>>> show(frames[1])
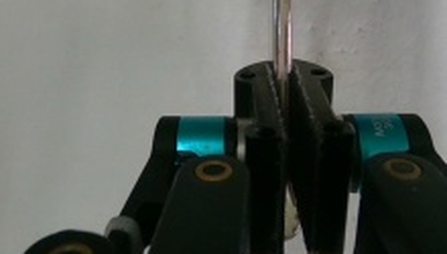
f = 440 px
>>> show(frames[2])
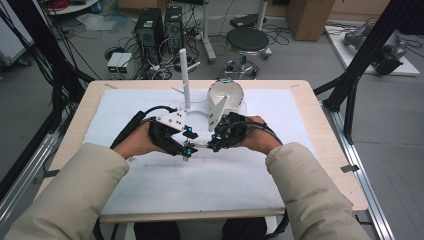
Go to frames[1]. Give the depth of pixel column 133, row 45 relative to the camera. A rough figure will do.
Around 22 cm
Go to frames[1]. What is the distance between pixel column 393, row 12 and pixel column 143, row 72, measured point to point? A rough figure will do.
Around 14 cm
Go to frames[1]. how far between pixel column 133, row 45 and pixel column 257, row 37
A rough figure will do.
Around 6 cm
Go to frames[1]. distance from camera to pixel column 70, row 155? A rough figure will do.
Around 22 cm
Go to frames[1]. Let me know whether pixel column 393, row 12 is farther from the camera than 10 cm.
Yep
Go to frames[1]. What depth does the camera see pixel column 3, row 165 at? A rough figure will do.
Around 22 cm
